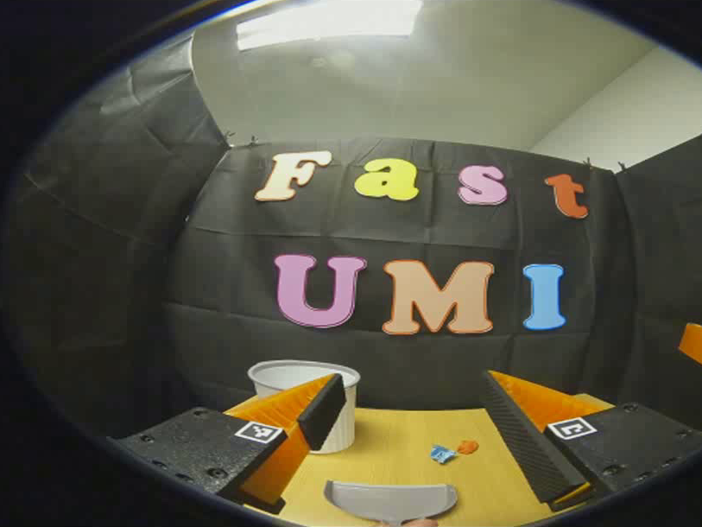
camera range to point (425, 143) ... 651 mm
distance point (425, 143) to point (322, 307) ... 536 mm
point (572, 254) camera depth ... 529 mm
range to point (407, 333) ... 569 mm
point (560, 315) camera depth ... 512 mm
